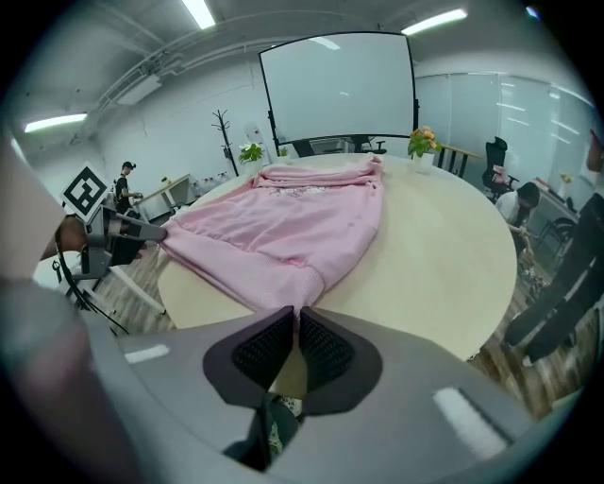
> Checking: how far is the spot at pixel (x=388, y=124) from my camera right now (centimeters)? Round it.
85
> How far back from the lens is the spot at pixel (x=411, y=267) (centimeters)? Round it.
13
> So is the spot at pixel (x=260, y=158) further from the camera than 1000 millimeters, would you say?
No
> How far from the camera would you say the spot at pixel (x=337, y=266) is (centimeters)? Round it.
14
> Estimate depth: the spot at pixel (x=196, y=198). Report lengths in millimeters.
2814
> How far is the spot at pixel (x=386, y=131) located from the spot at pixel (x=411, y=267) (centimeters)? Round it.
131
